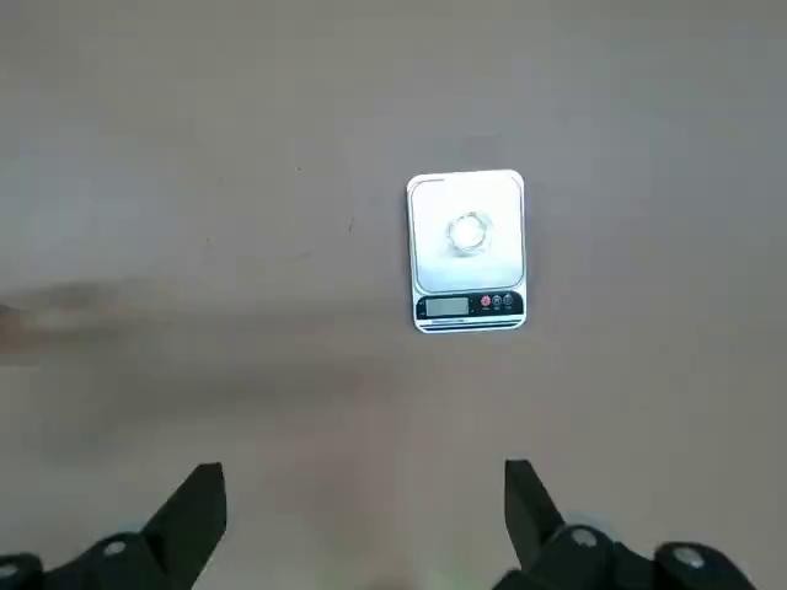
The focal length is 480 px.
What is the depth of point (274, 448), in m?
0.672
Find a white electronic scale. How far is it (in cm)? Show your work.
Pixel: (429, 264)
Edge pixels: (464, 172), (472, 331)
Apparent size = sqrt((472 - 464)**2 + (331 - 172)**2) = 159 px
Real size ~ 20.3 cm
Depth = focal length * real size / apparent size = 480 * 20.3 / 159 = 61.3 cm
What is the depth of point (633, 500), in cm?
67.4
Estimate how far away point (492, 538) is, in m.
0.686
